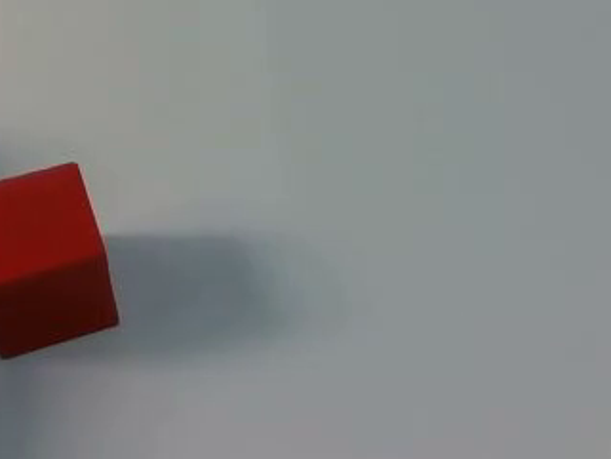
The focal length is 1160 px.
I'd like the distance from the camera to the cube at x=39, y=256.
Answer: 42.9 cm from the camera.
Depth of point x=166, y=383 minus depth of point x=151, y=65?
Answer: My estimate is -11.7 cm.
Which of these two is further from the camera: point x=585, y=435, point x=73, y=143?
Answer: I'd go with point x=73, y=143.
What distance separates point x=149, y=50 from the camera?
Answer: About 57.7 cm.
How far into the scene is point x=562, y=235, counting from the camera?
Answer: It's 49.9 cm away.
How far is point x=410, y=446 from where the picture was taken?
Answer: Depth: 43.5 cm.
